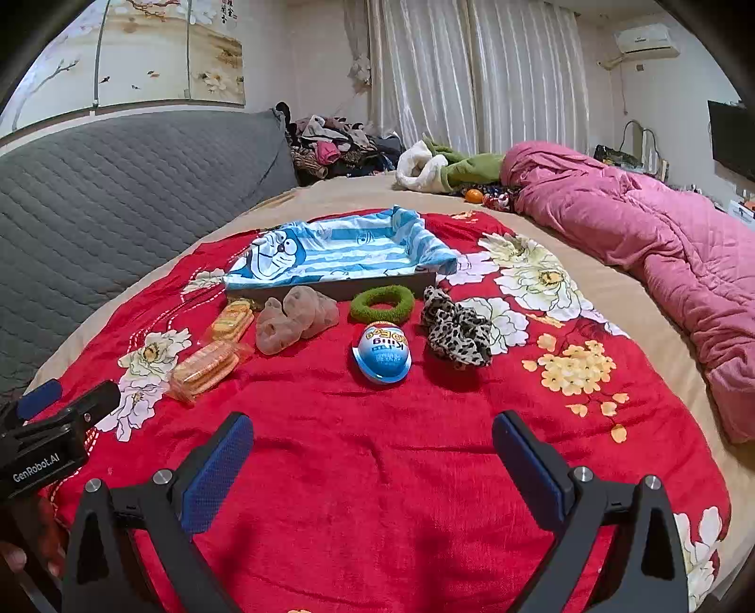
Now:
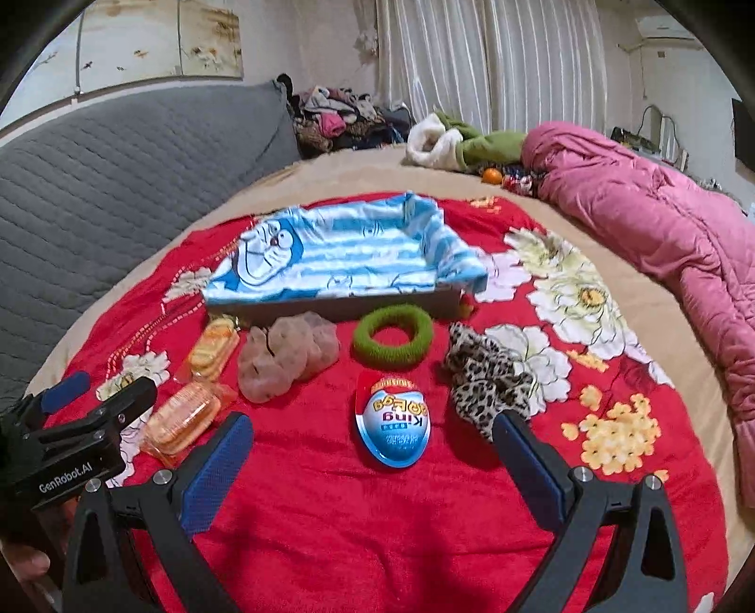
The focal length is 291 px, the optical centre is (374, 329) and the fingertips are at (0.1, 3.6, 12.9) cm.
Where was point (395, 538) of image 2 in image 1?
[385, 436]
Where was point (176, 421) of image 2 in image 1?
[202, 365]
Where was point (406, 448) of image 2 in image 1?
[391, 365]
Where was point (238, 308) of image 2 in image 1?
[253, 292]
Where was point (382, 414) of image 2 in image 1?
[372, 340]
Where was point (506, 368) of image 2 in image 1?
[469, 315]
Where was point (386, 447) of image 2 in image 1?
[376, 365]
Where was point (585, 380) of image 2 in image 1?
[542, 331]
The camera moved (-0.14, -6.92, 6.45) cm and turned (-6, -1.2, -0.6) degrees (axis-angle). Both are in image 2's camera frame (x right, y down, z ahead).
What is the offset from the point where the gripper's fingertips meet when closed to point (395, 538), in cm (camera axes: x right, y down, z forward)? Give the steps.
Same point in image 1: (385, 436)
Lens distortion: too large to triangulate
Depth ≈ 14.1 cm
Right of the camera ≈ 1.2 cm
Down from the camera ≈ 12.5 cm
From the fingertips = (right, down, depth) - fingertips = (1.2, 12.5, 14.1) - (0.1, 3.6, 12.9) = (1.1, 8.9, 1.2) cm
Would closing now pinch that exact spot? no
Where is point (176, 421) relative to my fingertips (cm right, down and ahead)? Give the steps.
Same point in image 1: (202, 365)
Lens distortion: too large to triangulate
Depth ≈ 19.1 cm
Right of the camera ≈ -16.4 cm
Down from the camera ≈ 7.6 cm
From the fingertips = (right, down, depth) - fingertips = (-16.4, 7.6, 19.1) - (0.1, 3.6, 12.9) = (-16.5, 4.0, 6.2) cm
Would closing now pinch that exact spot? no
